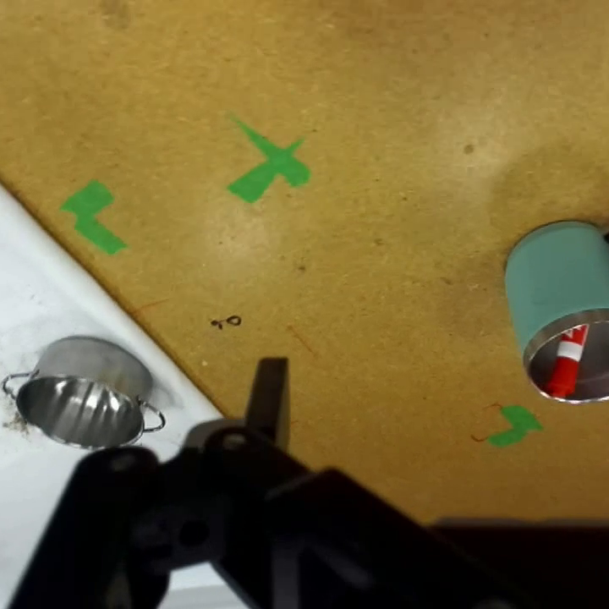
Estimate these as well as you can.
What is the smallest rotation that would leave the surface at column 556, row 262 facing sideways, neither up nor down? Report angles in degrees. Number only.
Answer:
0
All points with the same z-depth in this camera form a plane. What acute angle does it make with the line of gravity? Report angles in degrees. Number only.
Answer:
47
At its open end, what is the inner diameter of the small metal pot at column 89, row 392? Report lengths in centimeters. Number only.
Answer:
10
